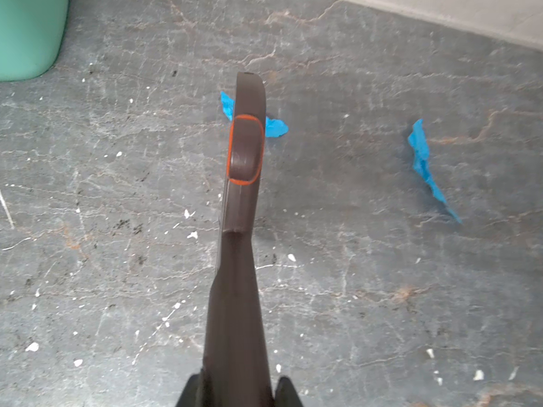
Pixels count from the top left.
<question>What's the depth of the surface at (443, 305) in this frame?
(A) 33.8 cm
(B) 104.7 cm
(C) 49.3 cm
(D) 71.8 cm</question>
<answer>A</answer>
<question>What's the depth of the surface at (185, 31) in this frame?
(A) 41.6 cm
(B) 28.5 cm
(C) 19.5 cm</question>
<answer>A</answer>
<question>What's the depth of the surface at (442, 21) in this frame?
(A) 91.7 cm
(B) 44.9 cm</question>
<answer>B</answer>
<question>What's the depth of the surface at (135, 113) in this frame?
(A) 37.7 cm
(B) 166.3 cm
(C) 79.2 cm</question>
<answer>A</answer>
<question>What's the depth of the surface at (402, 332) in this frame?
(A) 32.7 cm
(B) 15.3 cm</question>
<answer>A</answer>
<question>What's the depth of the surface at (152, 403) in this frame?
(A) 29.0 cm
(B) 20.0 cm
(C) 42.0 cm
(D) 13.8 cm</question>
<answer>A</answer>
